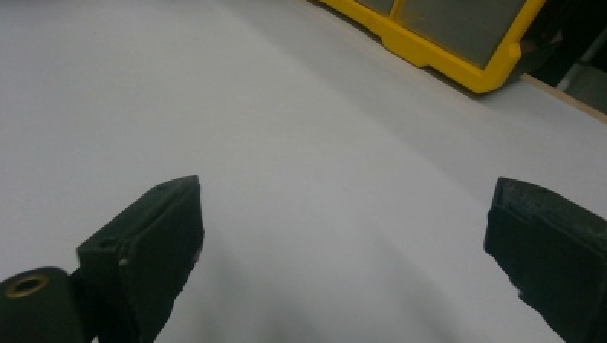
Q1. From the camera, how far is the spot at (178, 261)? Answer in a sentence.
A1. The spot at (178, 261) has a depth from the camera of 3.0 inches.

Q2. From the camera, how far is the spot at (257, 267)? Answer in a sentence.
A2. The spot at (257, 267) has a depth from the camera of 5.9 inches.

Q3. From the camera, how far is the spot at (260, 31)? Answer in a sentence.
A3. The spot at (260, 31) has a depth from the camera of 13.1 inches.

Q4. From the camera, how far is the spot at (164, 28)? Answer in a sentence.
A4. The spot at (164, 28) has a depth from the camera of 11.8 inches.

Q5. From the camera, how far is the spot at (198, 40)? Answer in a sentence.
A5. The spot at (198, 40) has a depth from the camera of 11.6 inches.

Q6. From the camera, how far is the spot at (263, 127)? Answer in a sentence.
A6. The spot at (263, 127) has a depth from the camera of 8.8 inches.

